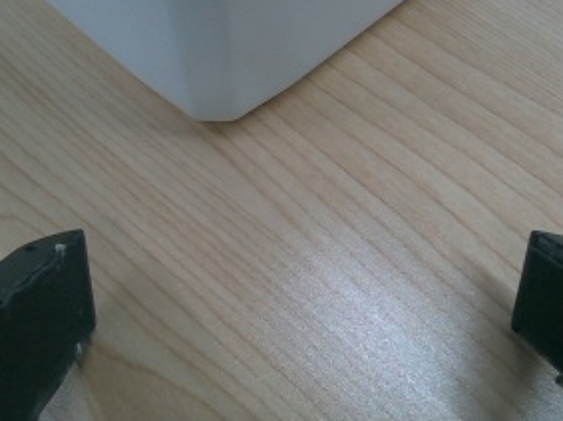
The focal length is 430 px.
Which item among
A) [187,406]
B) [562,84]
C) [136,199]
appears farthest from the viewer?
[562,84]

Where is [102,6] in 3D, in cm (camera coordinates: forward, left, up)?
(9.8, 4.1, 4.7)

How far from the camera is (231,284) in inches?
3.98

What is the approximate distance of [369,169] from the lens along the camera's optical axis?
0.384 feet

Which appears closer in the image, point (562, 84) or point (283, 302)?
point (283, 302)

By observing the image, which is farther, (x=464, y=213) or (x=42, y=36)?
(x=42, y=36)

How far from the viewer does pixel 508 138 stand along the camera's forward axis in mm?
123

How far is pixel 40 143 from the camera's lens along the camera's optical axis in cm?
11.8

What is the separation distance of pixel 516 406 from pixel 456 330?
1.8 centimetres

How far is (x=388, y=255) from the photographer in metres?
0.106

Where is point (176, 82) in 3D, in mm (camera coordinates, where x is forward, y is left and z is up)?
(104, 25, 31)

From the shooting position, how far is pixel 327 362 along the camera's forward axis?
0.094 m

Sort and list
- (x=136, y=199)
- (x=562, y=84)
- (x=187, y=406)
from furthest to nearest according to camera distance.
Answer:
(x=562, y=84)
(x=136, y=199)
(x=187, y=406)

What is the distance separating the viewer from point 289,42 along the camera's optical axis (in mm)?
109

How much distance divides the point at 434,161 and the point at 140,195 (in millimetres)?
79

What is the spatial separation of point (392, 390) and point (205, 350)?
4.1 centimetres

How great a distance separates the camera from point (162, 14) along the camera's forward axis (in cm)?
8.9

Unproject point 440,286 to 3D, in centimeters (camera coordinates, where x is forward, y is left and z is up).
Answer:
(10.2, -3.7, -1.8)

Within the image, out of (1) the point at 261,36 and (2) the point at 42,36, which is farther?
(2) the point at 42,36

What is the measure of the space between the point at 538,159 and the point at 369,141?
0.046 metres

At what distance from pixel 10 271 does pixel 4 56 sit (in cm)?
10.0

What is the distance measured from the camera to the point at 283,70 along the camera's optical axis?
0.115 metres

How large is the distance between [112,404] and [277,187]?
6.3 cm
